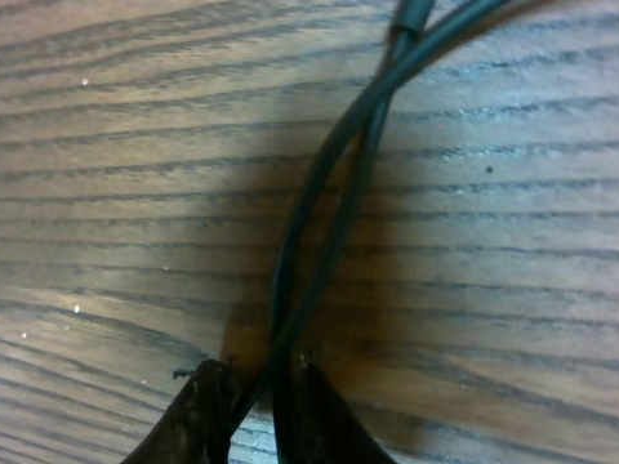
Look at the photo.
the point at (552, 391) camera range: 0.091 metres
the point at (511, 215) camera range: 0.089 metres
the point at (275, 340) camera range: 0.098 metres
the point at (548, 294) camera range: 0.089 metres
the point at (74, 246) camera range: 0.103 metres
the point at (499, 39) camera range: 0.086 metres
